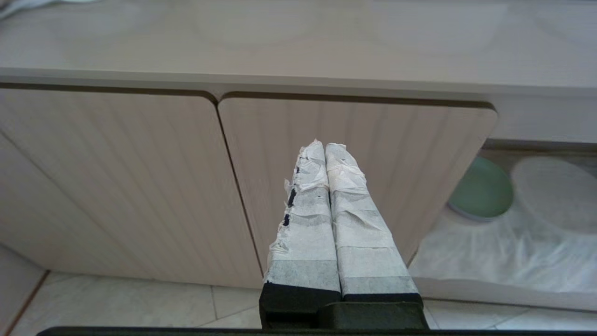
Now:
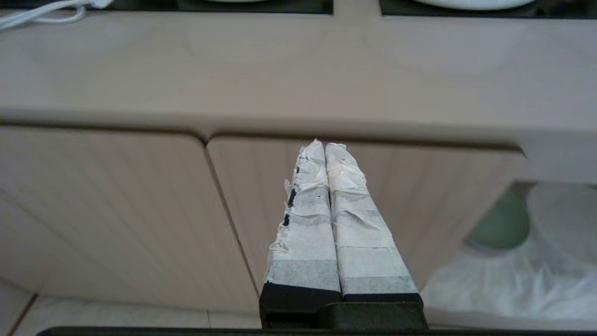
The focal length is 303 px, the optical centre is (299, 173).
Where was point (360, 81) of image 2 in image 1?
[354, 50]
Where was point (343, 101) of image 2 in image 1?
[338, 65]
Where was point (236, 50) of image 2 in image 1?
[243, 25]
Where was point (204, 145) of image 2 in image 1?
[215, 105]
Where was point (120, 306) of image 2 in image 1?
[127, 283]
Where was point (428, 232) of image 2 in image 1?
[416, 192]
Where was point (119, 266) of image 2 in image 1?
[130, 237]
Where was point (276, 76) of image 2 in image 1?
[279, 46]
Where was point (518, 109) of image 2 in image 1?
[491, 72]
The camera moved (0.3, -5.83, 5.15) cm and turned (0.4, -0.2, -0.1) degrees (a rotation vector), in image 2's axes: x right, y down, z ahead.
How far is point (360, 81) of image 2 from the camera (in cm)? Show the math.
Match in image 1: (354, 50)
Lens distortion: small
Corrected for the turn = (354, 50) rotated by (-0.4, 0.2, 0.1) degrees = (355, 52)
Parallax in y = 52 - 81 = -29 px
Pixels from centre = 52 - 173 = -121 px
Depth = (focal length · move down - pixels from centre · move ahead) / parallax = (303 · (-5.83) - (-121) · 5.15) / (-29) = (-1766.49 - (-623.15)) / (-29) = -1143.34 / (-29) = 39.4 cm
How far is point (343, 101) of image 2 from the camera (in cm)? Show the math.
Match in image 1: (338, 65)
Lens distortion: small
Corrected for the turn = (338, 65) rotated by (-0.4, 0.2, 0.1) degrees = (339, 67)
Parallax in y = 67 - 101 = -34 px
Pixels from centre = 67 - 173 = -106 px
Depth = (focal length · move down - pixels from centre · move ahead) / parallax = (303 · (-5.83) - (-106) · 5.15) / (-34) = (-1766.49 - (-545.9)) / (-34) = -1220.59 / (-34) = 35.9 cm
